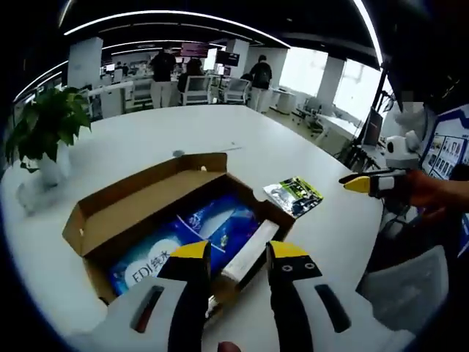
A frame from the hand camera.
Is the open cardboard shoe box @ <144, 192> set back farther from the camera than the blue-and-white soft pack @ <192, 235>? Yep
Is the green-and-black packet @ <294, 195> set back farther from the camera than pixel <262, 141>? Nope
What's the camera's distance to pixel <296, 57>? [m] Roughly 4.138 meters
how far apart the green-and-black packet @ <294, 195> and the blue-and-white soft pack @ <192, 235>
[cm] Roughly 30.0 centimeters
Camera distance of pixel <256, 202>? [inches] Roughly 10.3 inches
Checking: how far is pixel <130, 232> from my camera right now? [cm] Roughly 16.0 centimeters
